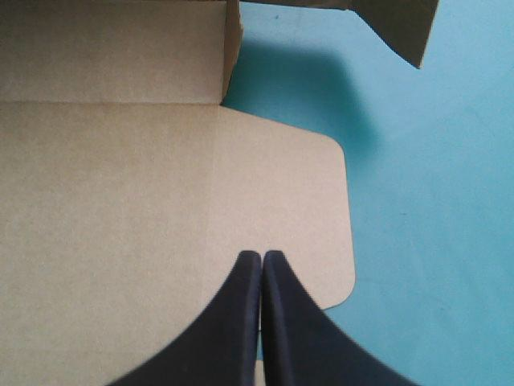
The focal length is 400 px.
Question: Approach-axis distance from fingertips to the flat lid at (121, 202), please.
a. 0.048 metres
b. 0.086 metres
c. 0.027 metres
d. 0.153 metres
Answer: d.

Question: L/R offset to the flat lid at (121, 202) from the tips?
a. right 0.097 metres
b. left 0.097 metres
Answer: b.

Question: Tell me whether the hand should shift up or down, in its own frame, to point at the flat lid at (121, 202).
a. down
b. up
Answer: a.

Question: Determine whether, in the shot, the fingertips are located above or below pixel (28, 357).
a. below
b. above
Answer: b.

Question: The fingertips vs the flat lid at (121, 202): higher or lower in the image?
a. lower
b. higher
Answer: a.

